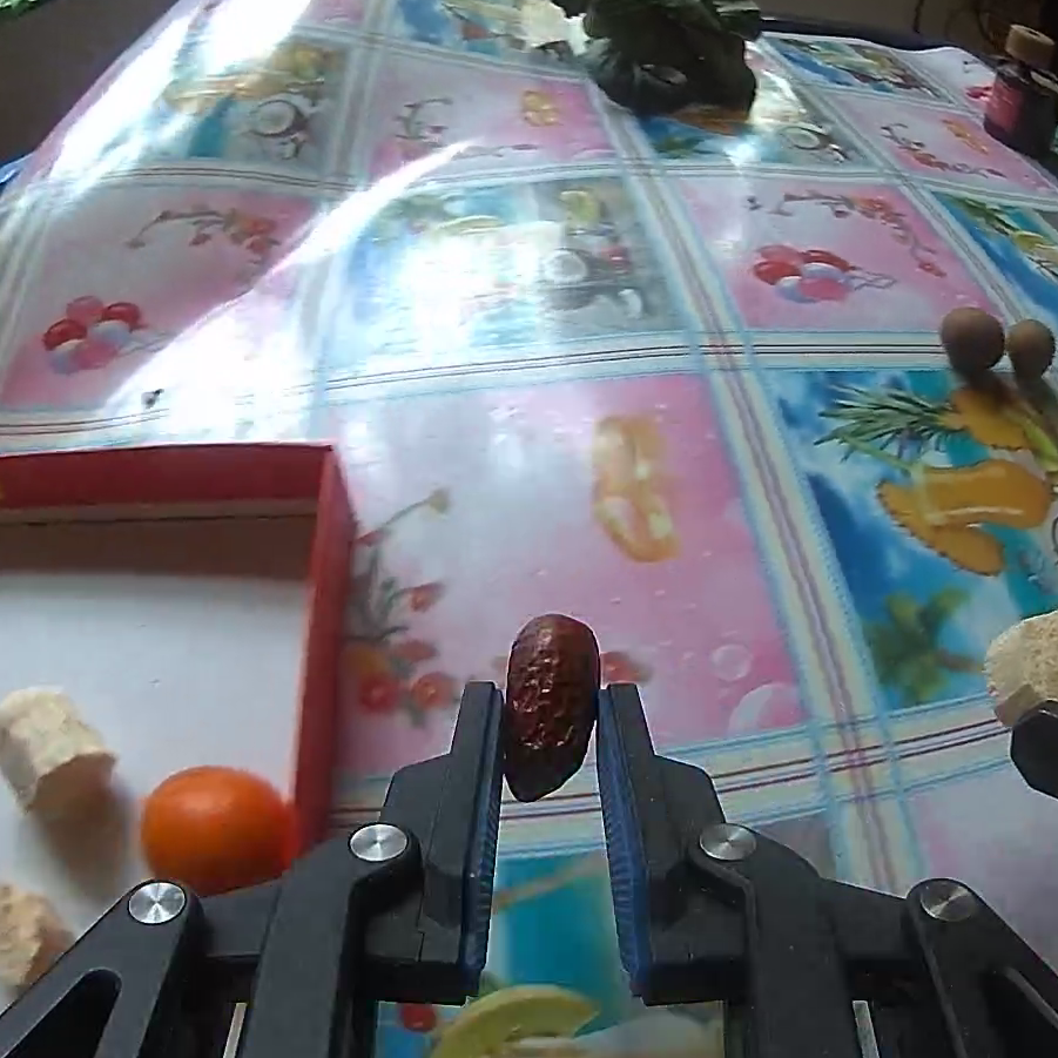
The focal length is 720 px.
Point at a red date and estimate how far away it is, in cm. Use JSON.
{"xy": [551, 703], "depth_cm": 11.8}
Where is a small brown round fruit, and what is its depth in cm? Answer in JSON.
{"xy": [968, 332], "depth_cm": 23.0}
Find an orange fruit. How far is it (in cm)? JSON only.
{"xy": [217, 831], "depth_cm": 12.1}
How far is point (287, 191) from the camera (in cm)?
30.4
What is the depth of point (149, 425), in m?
0.233
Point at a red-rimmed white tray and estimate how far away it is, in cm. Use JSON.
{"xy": [173, 587], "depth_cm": 18.5}
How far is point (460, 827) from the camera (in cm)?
8.4
